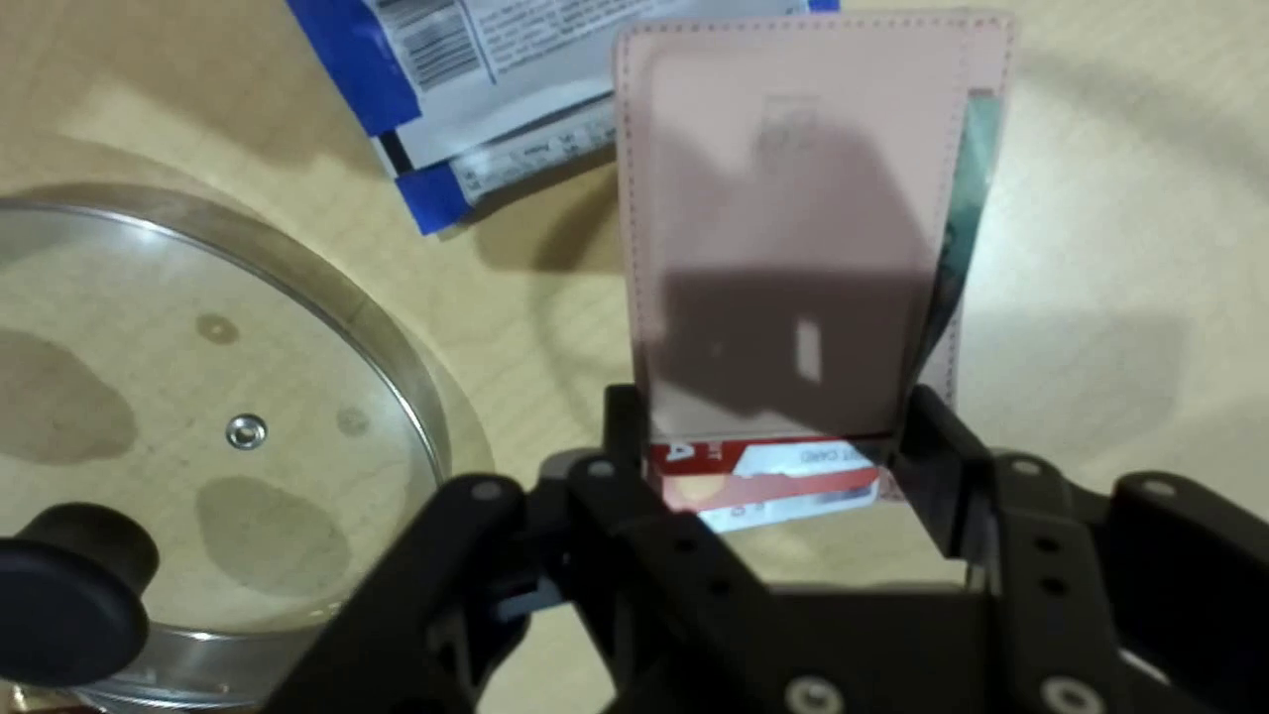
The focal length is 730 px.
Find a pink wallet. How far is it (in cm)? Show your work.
Position in the image: (772, 229)
Endpoints: (627, 280), (969, 264)
Apparent span = sqrt((969 - 627)^2 + (280 - 264)^2) = 342 px
Actual span: about 6.8 cm
Distance from the camera = focal length * actual span / apparent span = 730 * 6.8 / 342 = 14.5 cm
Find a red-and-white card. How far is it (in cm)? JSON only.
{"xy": [769, 481], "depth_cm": 16.3}
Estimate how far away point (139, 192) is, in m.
0.224
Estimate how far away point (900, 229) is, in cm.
14.0
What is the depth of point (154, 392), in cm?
26.0
